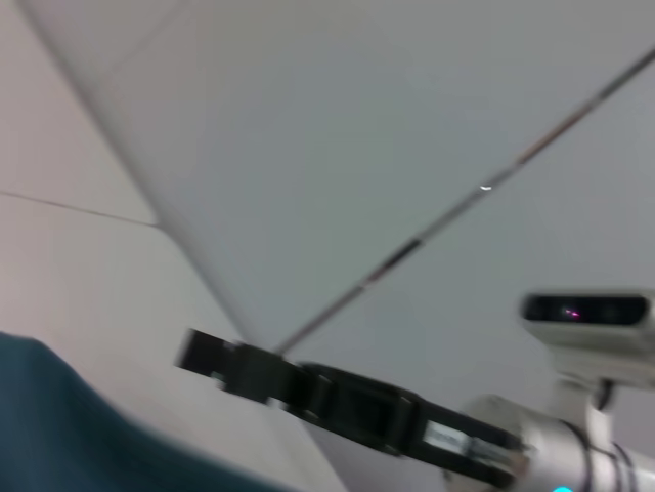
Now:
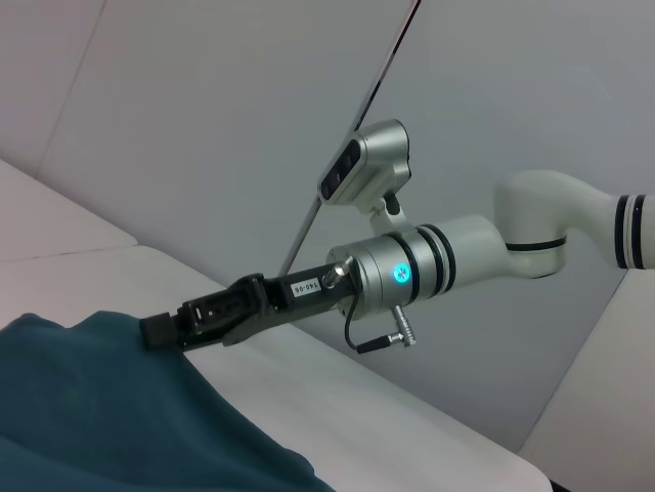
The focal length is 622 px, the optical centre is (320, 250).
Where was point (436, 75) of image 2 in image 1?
[597, 176]
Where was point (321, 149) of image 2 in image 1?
[412, 204]
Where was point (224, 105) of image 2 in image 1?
[320, 104]
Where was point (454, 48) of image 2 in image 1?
[635, 154]
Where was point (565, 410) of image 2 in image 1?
out of view
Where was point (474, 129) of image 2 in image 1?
[617, 263]
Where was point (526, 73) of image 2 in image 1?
out of view
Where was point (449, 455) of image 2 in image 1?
out of view
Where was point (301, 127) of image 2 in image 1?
[399, 168]
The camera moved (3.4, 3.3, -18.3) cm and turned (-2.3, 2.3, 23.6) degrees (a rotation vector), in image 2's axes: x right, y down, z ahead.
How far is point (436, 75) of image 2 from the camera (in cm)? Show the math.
Match in image 1: (597, 176)
Lens distortion: small
Without the rotation = (597, 176) rotated by (2.3, -2.3, -23.6) degrees = (513, 53)
Disparity in x = 513 - 436 = 77 px
Pixels from centre = 513 - 320 = 193 px
Depth = (focal length * move right - pixels from centre * move ahead) / disparity = (622 * 3.4 - 193 * (-18.3)) / 77 = (2114.8 - (-3531.9)) / 77 = 5646.7 / 77 = 73.3 cm
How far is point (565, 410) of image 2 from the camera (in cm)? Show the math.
Match in image 1: out of view, so can't triangulate
Depth by eye ≈ 76.5 cm
